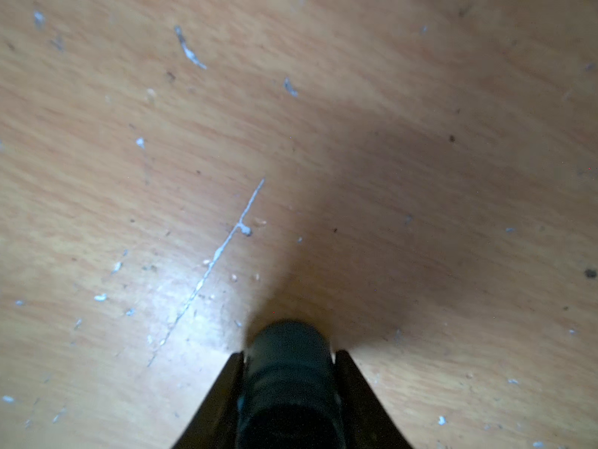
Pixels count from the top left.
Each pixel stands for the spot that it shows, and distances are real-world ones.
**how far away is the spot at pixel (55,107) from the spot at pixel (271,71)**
Somewhere around 7.0 cm.

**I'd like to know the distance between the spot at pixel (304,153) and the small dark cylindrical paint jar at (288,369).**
It's about 6.3 cm.

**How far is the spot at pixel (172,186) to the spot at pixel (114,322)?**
Somewhere around 5.6 cm.

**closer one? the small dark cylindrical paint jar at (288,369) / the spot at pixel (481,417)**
the small dark cylindrical paint jar at (288,369)

